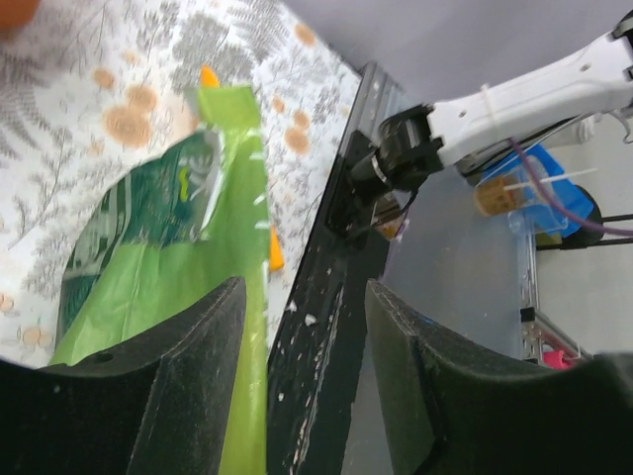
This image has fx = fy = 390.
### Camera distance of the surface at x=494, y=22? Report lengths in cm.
Approximately 61.6 cm.

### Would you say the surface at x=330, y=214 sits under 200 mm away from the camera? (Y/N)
N

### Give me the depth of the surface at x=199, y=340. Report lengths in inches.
Around 3.4 in.

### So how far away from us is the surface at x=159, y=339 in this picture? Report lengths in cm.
8.4 cm or so.

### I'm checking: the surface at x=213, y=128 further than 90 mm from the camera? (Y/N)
Y

